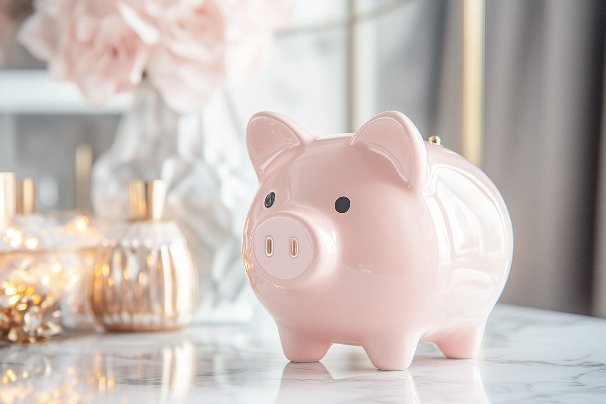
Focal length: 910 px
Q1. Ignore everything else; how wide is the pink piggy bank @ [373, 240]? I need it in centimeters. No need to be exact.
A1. Looks like 15 centimeters.

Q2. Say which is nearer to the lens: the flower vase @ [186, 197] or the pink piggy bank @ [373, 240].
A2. the pink piggy bank

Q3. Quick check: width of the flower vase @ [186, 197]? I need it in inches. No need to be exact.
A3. That'd be about 5 inches.

